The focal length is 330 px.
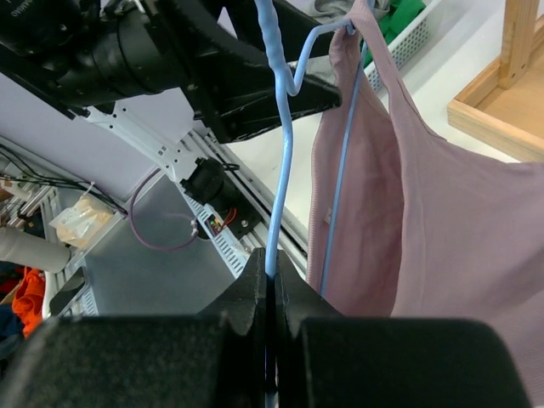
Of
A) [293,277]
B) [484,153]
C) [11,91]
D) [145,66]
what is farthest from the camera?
[11,91]

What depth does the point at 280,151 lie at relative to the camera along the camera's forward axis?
0.740 metres

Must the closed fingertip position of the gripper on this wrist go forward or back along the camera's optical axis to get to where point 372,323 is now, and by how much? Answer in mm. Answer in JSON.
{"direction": "back", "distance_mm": 115}

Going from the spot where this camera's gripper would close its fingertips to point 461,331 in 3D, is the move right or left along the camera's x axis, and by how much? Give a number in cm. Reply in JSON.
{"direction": "right", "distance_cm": 2.1}

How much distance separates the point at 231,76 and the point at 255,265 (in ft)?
0.433

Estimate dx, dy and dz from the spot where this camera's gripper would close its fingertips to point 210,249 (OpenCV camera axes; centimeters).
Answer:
(-13.8, 7.0, 56.4)

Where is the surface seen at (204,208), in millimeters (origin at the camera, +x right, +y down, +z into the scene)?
(-165, 2, 774)

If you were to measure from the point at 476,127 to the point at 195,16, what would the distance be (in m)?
0.502

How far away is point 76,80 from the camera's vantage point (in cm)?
23.5

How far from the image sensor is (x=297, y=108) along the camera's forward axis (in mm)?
221

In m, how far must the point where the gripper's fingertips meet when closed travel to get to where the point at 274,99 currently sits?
0.107

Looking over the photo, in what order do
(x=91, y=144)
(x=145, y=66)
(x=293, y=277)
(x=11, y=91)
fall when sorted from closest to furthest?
(x=293, y=277) → (x=145, y=66) → (x=11, y=91) → (x=91, y=144)

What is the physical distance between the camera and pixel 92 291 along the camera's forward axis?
84.2cm

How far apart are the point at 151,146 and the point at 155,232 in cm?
31.3

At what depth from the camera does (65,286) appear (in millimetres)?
895

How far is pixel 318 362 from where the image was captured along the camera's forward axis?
0.105ft

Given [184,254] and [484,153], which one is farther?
[184,254]

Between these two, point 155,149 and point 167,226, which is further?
point 167,226

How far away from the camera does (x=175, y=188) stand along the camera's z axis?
859mm

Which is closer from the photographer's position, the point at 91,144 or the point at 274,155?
the point at 274,155

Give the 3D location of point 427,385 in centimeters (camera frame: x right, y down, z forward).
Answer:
(1.4, 1.6, 2.9)

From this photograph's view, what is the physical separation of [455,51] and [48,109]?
2.766 ft

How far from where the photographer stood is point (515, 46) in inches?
19.22

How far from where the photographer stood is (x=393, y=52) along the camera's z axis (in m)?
0.596

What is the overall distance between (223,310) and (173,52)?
0.161 meters

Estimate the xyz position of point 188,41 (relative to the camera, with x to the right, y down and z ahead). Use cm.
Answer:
(-4.8, -9.2, 18.3)

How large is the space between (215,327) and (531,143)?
564 millimetres
